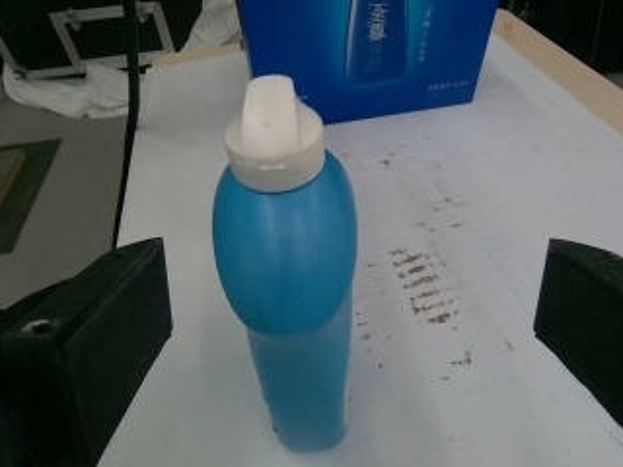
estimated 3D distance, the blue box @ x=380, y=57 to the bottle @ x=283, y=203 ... 0.355 m.
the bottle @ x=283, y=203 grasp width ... 0.045 m.
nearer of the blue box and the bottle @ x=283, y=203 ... The bottle.
